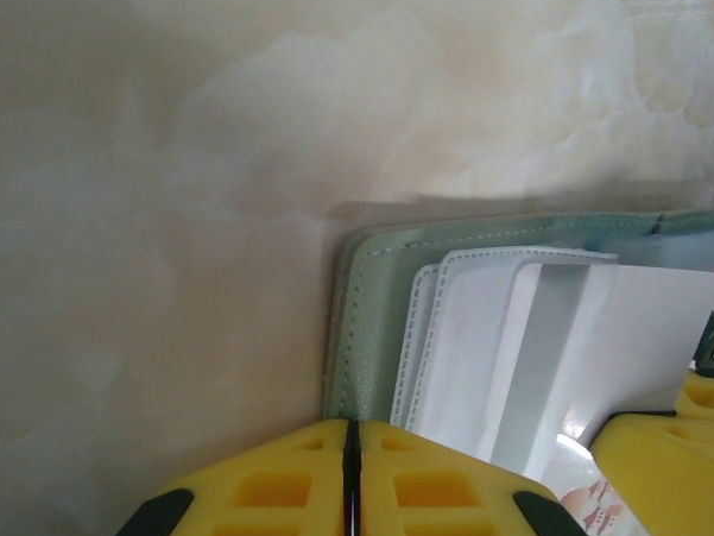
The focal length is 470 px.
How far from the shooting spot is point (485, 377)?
0.104 meters

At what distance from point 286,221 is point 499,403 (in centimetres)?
7.0

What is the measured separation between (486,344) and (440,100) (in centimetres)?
5.1

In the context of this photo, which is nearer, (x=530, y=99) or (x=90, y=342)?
(x=90, y=342)

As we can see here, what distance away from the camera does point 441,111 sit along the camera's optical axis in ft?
0.278

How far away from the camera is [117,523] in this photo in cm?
7.3

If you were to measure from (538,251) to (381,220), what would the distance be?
0.118 feet

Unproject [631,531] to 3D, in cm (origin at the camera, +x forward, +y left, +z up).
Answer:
(26.5, -15.7, -15.0)

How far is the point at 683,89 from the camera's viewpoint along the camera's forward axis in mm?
135

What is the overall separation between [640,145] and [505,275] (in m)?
0.071

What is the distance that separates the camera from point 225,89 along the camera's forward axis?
0.202 ft

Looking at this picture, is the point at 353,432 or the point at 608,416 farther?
the point at 608,416

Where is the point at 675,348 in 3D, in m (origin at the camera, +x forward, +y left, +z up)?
(0.119, -0.081, -0.021)

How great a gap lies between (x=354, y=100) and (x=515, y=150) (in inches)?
1.70

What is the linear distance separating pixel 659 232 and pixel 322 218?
0.101 metres

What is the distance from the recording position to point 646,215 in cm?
12.5

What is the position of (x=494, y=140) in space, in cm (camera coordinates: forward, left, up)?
(9.5, -2.8, 2.6)

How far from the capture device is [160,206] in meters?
0.062

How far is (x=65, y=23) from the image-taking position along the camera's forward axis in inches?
1.96

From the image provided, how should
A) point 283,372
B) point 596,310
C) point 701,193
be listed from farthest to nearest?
point 701,193 > point 596,310 > point 283,372

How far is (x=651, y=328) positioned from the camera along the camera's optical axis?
11.5 cm

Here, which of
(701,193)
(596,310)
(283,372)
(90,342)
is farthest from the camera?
(701,193)
